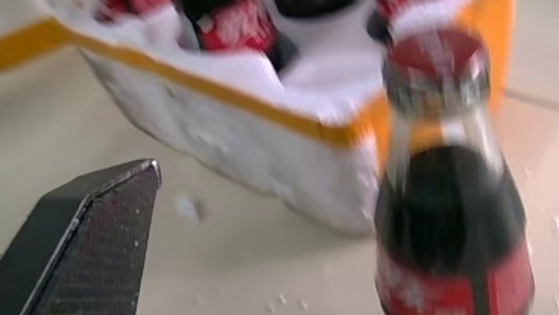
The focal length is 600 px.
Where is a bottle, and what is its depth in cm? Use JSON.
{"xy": [454, 282], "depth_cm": 19.3}
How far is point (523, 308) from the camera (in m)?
0.212
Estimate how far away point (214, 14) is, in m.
0.327
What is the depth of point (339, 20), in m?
0.367
